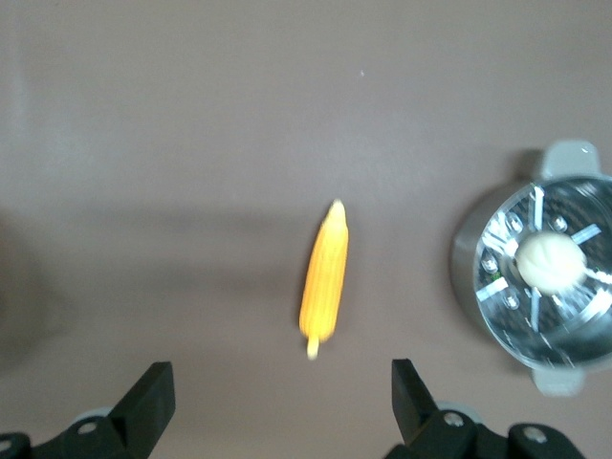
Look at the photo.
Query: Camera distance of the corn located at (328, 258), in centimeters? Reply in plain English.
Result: Looking through the camera, the corn located at (328, 258) is about 46.4 centimeters away.
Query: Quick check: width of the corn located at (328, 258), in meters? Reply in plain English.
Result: Width-wise, the corn located at (328, 258) comes in at 0.048 meters.
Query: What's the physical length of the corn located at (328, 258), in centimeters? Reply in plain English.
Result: Measured end to end, the corn located at (328, 258) is approximately 22.4 centimeters.
